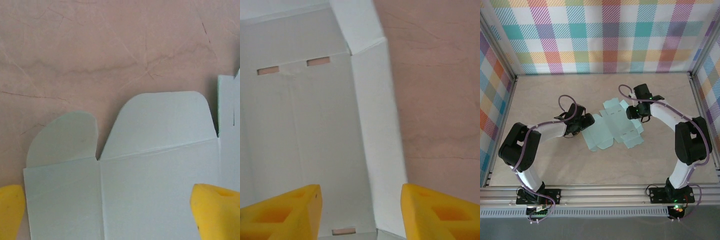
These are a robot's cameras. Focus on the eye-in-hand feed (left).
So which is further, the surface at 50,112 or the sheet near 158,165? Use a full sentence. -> Between the surface at 50,112 and the sheet near 158,165, the object deeper in the scene is the sheet near 158,165.
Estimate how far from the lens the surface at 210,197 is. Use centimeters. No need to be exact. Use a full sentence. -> From where the picture was taken, the surface at 210,197 is about 8 centimeters away.
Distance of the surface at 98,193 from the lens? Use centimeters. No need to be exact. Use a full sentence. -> The camera is separated from the surface at 98,193 by 12 centimeters.
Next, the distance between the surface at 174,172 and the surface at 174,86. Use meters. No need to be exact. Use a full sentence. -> Measured point to point, the surface at 174,172 and the surface at 174,86 are 0.06 meters apart.
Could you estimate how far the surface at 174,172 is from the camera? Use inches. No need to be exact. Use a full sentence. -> Looking through the camera, the surface at 174,172 is about 6 inches away.
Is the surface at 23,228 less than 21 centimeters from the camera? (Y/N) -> Y
